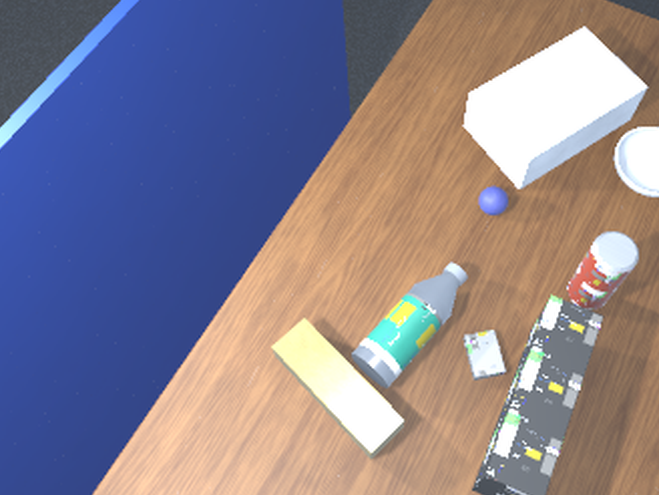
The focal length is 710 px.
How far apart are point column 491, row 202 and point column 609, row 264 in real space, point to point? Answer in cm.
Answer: 20.1
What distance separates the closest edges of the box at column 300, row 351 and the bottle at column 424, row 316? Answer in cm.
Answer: 1.1
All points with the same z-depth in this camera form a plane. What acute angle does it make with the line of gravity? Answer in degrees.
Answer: 65
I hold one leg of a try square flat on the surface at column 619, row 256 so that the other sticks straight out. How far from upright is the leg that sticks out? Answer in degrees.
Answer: 1
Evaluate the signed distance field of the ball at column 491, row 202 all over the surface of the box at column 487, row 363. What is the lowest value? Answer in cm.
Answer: 16.4
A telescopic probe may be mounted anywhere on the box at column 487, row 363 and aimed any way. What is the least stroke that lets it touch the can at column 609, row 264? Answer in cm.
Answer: 11.4
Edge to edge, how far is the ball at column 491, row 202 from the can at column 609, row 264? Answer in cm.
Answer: 12.7
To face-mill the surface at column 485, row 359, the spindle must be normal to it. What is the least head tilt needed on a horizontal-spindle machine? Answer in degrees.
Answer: 90
